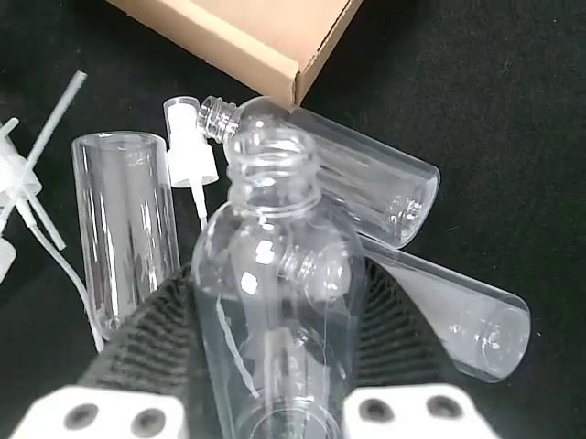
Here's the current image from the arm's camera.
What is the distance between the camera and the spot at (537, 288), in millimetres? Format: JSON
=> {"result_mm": 204}
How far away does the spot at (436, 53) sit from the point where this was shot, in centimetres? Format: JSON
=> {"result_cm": 20.9}
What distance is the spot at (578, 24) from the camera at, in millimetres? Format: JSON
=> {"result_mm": 207}
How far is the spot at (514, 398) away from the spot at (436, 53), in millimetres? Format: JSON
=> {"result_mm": 174}
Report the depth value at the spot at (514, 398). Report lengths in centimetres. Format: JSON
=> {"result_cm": 20.3}
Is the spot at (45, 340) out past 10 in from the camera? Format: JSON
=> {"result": false}
